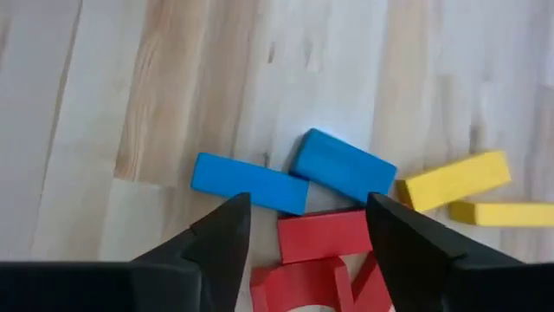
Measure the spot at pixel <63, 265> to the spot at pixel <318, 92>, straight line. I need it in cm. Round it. 19 centimeters
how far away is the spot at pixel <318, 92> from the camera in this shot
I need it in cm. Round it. 21 centimeters
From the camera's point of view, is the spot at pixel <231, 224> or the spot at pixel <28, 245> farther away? The spot at pixel <28, 245>
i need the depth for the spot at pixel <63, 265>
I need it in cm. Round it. 4 centimeters
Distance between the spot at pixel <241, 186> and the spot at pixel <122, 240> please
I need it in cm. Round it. 9 centimeters
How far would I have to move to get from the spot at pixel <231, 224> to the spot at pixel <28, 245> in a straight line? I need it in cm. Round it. 19 centimeters
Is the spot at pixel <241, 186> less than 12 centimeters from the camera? No
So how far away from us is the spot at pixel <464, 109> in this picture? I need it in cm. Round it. 21 centimeters
